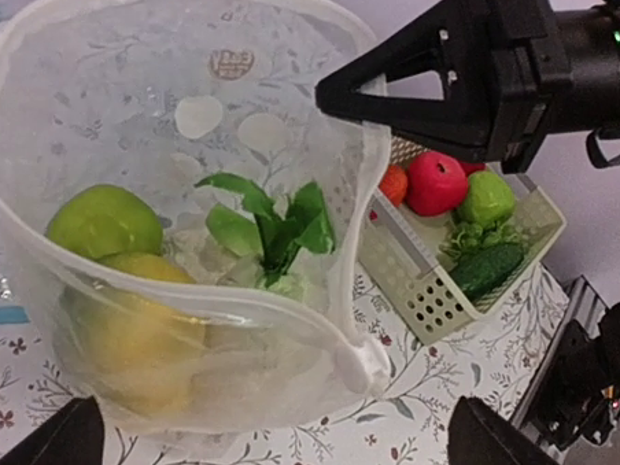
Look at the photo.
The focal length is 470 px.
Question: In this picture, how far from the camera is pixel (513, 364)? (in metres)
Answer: 0.487 m

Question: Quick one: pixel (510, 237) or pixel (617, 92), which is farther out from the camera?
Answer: pixel (510, 237)

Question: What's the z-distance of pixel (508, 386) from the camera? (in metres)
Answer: 0.464 m

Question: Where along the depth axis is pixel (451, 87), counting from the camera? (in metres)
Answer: 0.181 m

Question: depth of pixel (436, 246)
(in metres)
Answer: 0.538 m

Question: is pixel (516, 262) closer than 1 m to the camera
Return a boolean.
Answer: true

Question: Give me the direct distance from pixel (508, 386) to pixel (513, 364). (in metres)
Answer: 0.033 m

